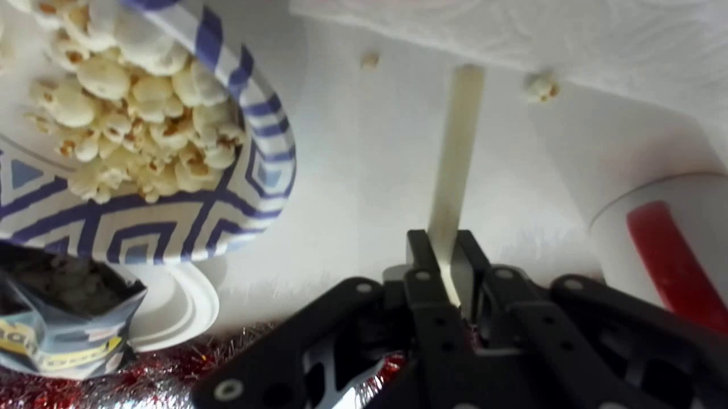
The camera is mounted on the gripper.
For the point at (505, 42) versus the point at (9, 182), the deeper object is the point at (9, 182).
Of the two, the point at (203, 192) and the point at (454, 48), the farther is the point at (203, 192).
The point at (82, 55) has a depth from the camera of 14 centimetres.
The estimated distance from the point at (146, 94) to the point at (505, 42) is 13 centimetres.
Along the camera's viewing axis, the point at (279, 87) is 16 centimetres out.
